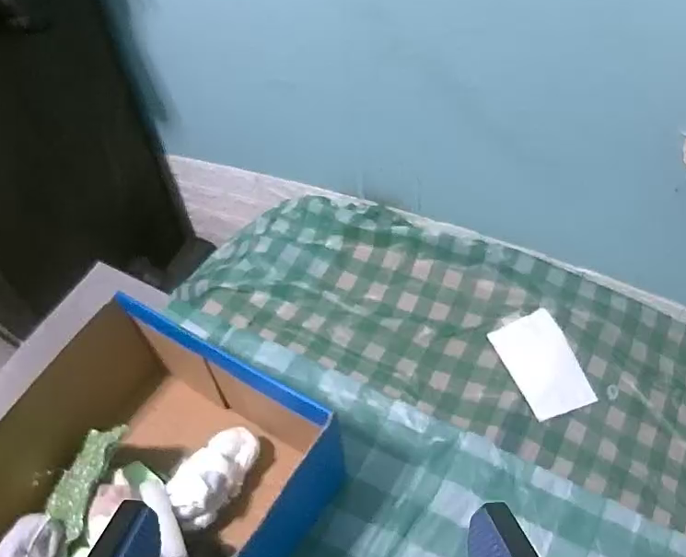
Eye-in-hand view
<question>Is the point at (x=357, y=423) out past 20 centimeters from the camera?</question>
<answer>Yes</answer>
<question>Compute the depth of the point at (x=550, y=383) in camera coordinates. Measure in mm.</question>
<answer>About 833 millimeters.</answer>
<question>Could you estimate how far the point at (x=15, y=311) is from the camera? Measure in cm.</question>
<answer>It's 103.6 centimeters away.</answer>
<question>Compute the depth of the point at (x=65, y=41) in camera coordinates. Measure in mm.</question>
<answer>About 874 millimeters from the camera.</answer>
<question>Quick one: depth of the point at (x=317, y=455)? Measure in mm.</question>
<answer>356 millimeters or so.</answer>
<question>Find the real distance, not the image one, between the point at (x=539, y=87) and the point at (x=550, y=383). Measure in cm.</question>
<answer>Close to 44.4 centimeters.</answer>
